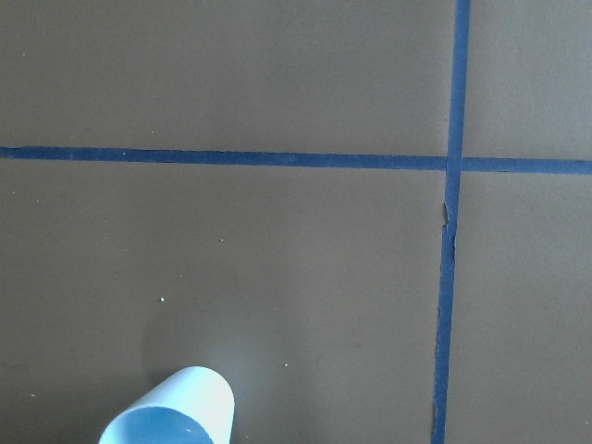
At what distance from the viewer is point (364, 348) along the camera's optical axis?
12.68 inches

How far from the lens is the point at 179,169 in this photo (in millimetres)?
321

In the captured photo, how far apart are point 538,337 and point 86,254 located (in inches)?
13.63

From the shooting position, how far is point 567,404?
31.6cm

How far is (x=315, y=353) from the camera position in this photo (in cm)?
32.5

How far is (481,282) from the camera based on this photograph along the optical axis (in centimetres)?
31.4

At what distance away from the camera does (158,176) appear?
32.3 centimetres

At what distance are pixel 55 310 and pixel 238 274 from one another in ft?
0.487

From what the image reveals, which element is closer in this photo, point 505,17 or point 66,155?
point 505,17

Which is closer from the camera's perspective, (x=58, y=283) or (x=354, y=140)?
(x=354, y=140)

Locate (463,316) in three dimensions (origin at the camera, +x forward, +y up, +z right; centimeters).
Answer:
(31.6, -7.1, 12.3)

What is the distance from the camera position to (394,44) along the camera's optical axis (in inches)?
12.04

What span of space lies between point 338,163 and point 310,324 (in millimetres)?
123

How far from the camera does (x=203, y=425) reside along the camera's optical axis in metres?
0.249

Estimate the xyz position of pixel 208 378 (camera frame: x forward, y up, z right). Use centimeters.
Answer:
(31.2, -11.5, -6.5)

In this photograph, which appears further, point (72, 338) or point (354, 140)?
point (72, 338)

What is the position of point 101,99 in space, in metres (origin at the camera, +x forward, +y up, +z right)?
(0.321, 0.091, -0.147)

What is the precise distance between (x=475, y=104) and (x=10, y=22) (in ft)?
1.153

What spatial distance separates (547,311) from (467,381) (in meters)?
0.078

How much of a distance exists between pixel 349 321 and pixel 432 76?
0.619 ft

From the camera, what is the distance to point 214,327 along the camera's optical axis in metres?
0.328
